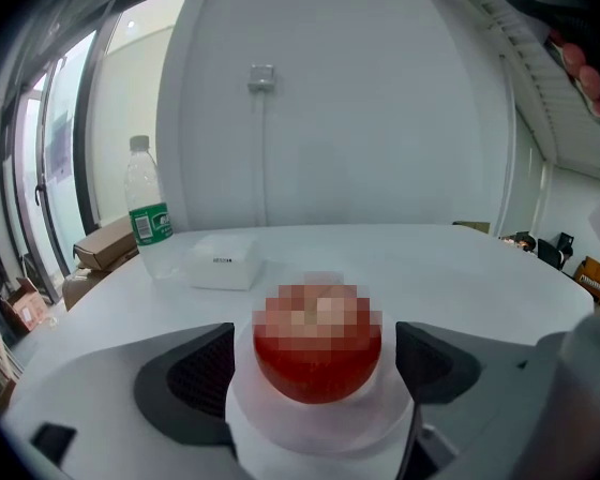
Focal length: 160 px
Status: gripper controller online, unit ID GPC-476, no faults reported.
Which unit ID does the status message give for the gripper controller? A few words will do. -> Unit ID GPC-476
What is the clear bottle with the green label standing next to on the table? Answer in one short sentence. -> It is standing next to a small white box.
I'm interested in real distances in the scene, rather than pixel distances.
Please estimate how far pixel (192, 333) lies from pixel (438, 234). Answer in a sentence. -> Going straight from pixel (192, 333) to pixel (438, 234) covers 63.4 centimeters.
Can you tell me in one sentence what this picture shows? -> A round red object, partly pixelated, sits between dark gripper jaws in front of a white table that has a clear bottle with a green label and a small white box on it.
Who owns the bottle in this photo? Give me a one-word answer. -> Unknown
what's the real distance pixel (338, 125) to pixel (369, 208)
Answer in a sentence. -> The Euclidean distance from pixel (338, 125) to pixel (369, 208) measures 33.8 centimeters.
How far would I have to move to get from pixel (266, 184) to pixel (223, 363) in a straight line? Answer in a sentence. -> A string stretched from pixel (266, 184) to pixel (223, 363) would measure 54.2 centimeters.
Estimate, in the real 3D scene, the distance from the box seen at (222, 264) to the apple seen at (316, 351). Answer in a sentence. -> The segment joining the box seen at (222, 264) and the apple seen at (316, 351) has a length of 16.8 centimeters.
